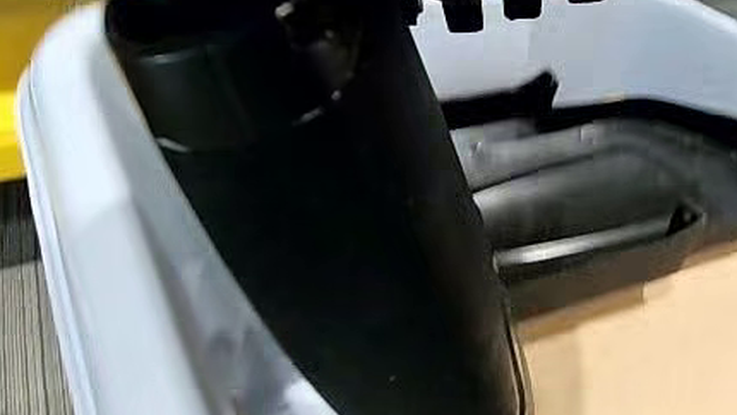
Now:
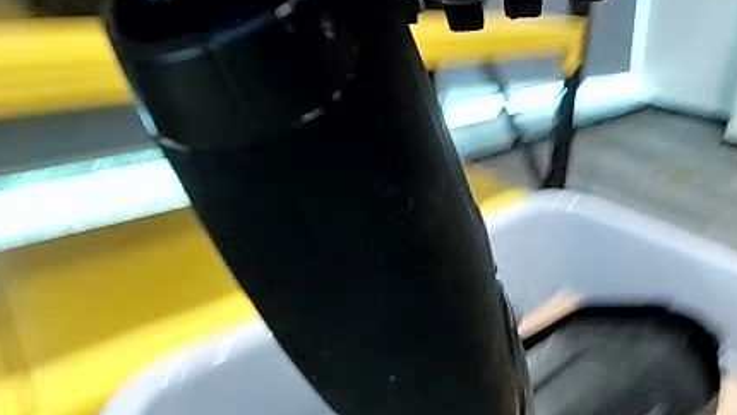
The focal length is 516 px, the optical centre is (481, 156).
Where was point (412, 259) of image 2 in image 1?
on the gripper
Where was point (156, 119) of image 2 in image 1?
on the gripper
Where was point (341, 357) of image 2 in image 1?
on the gripper
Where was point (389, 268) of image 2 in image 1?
on the gripper
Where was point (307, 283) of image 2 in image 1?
on the gripper
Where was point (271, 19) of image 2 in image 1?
on the gripper
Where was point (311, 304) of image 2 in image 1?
on the gripper
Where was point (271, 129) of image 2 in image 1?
on the gripper
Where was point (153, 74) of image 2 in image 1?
on the gripper
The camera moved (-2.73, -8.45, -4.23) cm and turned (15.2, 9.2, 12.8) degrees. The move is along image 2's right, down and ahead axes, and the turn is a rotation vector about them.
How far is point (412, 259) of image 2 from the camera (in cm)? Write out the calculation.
In image 1: it moves with the camera, so can't triangulate
Estimated depth ≈ 6.6 cm
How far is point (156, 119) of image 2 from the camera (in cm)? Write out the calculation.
In image 1: it moves with the camera, so can't triangulate
Estimated depth ≈ 5.5 cm
